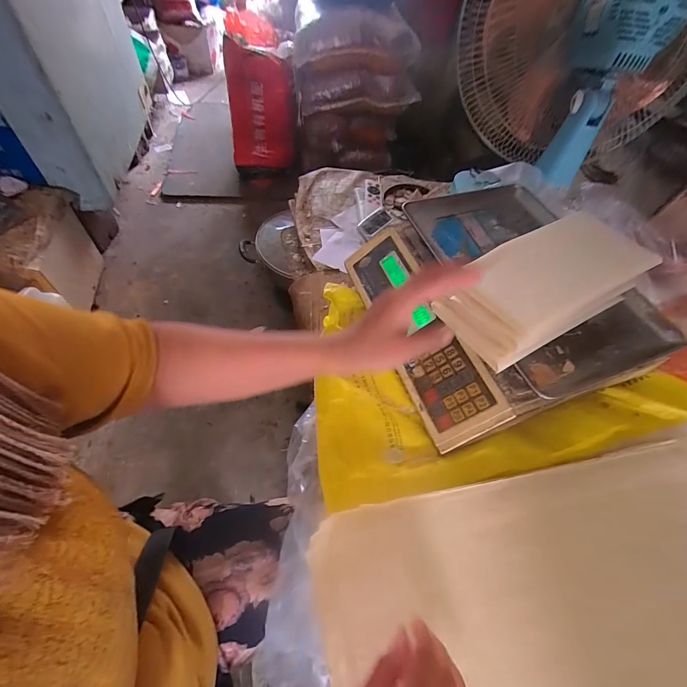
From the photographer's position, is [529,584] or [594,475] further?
[594,475]

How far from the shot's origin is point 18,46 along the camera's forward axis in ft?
2.382

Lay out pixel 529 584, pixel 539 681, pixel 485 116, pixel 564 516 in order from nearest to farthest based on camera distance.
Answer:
pixel 539 681 < pixel 529 584 < pixel 564 516 < pixel 485 116

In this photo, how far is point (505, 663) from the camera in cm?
29.0

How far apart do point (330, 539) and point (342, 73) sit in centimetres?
150.3

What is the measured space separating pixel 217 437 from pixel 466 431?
2.375 ft

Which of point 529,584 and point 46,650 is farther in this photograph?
point 529,584

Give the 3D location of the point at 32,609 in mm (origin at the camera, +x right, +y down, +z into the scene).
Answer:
(-156, 134, 169)

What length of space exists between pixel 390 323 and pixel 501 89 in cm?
58.3

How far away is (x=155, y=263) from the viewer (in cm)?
121.4

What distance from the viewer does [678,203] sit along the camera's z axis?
0.580 meters

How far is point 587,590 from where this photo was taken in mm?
330

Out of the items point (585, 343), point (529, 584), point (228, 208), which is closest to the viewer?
point (529, 584)

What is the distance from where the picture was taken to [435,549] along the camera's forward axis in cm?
33.3

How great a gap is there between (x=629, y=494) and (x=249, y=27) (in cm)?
180.7

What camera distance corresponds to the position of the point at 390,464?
39.4 centimetres

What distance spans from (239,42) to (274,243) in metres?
0.789

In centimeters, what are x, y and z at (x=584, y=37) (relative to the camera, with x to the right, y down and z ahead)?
(35.0, -44.4, 48.6)

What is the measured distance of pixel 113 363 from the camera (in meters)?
0.268

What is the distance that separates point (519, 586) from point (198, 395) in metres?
0.364

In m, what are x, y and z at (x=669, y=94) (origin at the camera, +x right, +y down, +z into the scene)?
(0.554, -0.423, 0.570)

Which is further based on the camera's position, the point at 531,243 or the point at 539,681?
the point at 531,243

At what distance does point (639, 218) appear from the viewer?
59.1 cm
